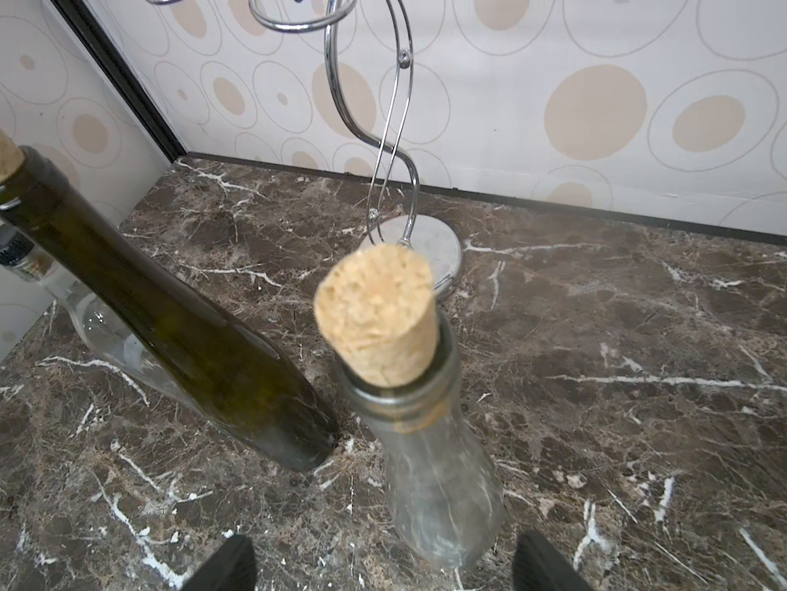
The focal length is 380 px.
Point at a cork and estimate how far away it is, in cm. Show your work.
Position in the image: (376, 316)
Endpoints: (318, 324), (436, 309)
Size in pixels = sqrt((436 - 318)^2 + (324 - 309)^2) = 119 px
Physical size ≈ 2.1 cm
Distance from the camera = focal length * physical size / size in pixels = 380 * 2.1 / 119 = 6.7 cm
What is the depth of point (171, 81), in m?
0.663
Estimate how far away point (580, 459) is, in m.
0.356
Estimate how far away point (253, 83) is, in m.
0.595
